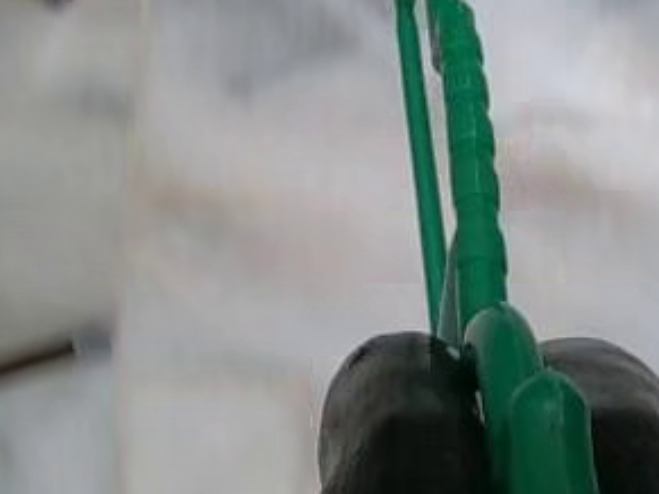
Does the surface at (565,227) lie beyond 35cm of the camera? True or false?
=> true
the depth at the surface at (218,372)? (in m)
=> 0.723m
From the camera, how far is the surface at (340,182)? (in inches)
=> 28.2in
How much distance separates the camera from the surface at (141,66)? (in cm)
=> 79.3cm
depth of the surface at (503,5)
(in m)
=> 0.705m
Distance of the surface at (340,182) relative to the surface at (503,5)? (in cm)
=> 18.3cm
